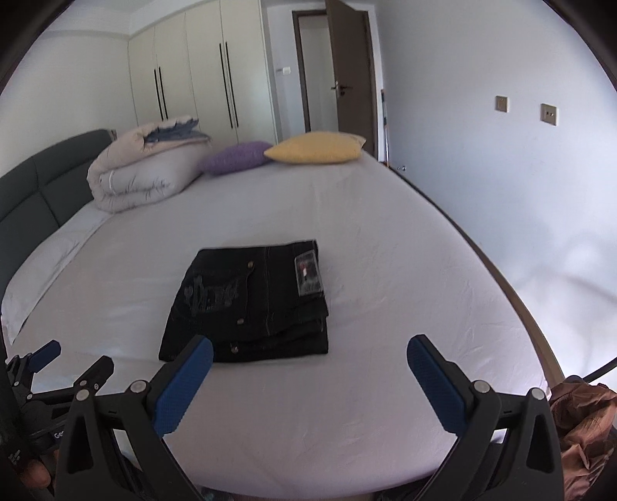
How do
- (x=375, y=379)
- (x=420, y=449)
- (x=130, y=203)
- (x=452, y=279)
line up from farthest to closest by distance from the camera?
(x=130, y=203), (x=452, y=279), (x=375, y=379), (x=420, y=449)

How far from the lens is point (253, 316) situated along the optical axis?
1.077ft

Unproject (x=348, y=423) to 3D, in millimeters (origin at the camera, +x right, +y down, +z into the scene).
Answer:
(43, 174, 219)

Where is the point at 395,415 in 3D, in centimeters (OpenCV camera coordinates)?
(9.8, 16.9, 21.7)

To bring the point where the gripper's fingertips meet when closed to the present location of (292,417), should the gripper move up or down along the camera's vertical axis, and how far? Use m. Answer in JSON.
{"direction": "down", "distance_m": 0.136}

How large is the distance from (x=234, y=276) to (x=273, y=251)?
0.305ft

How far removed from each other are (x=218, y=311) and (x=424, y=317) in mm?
312

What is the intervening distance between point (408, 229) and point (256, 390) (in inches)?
17.30

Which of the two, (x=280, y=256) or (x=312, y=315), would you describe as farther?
(x=280, y=256)

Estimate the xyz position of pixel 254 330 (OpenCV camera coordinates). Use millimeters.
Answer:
(-74, 86, 306)

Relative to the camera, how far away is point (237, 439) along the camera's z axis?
0.21 meters

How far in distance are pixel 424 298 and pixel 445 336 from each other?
7.5 cm

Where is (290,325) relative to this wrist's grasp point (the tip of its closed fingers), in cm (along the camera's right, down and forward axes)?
(-2.6, 4.1, 17.7)

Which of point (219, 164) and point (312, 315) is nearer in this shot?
point (312, 315)

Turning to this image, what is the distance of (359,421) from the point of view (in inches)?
8.66

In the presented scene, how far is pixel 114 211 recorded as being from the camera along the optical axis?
3.114 feet

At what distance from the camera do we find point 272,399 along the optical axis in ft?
0.82

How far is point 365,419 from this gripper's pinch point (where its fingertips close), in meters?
0.17

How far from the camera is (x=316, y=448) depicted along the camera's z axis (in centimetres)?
20.0

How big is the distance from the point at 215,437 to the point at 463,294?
1.374 ft

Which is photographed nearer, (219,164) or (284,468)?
(284,468)

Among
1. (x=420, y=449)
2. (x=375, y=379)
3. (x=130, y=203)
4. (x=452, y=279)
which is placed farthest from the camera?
(x=130, y=203)

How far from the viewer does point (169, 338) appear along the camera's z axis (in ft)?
0.97

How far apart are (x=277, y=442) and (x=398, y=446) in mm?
133

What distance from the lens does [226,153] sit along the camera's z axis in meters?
1.04

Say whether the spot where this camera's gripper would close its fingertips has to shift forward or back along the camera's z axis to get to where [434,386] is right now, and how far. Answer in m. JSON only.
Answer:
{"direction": "back", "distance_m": 0.047}

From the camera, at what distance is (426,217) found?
0.53 metres
